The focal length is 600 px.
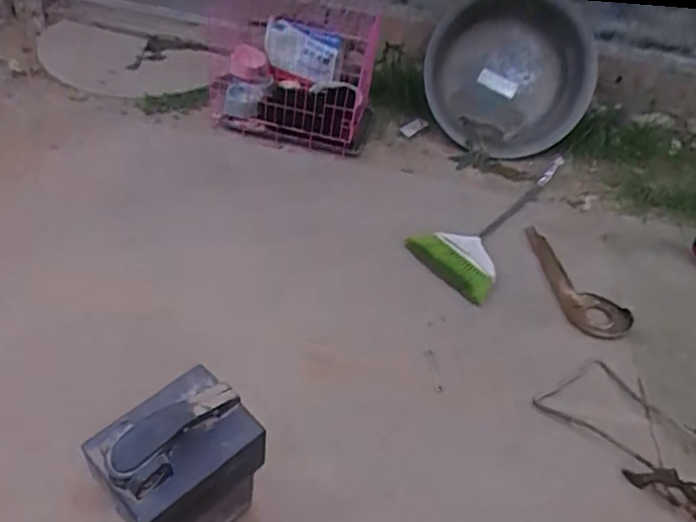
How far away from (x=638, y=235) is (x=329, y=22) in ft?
3.301

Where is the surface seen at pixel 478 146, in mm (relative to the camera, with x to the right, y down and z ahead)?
(374, -331, 1743)

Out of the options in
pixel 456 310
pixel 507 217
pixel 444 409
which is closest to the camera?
pixel 444 409

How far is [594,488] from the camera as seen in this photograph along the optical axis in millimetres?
1164

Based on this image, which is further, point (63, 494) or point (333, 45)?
point (333, 45)

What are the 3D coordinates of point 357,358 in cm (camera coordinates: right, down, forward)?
(2.2, 23.7, 145.8)

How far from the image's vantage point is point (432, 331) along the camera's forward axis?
55.46 inches

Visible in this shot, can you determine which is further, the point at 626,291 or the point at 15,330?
the point at 626,291

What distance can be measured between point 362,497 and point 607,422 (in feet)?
1.803

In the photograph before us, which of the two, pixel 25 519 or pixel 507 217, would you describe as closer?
pixel 25 519

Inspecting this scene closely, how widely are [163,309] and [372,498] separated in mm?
635

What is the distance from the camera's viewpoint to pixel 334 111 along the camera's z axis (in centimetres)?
151.9

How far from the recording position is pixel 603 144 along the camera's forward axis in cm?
186.0

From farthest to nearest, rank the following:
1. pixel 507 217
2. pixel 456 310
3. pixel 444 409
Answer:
pixel 507 217
pixel 456 310
pixel 444 409

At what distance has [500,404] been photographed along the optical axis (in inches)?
50.68

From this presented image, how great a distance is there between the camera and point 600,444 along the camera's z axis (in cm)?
123.8

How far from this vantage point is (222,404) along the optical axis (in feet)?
2.802

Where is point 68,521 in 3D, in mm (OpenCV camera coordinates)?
(-494, 460, 1031)

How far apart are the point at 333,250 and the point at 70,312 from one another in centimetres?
65.4

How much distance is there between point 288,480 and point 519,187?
108.0 centimetres

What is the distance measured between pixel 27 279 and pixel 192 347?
43.7cm

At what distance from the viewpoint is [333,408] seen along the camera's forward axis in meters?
1.189

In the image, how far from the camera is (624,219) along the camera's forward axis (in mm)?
1723
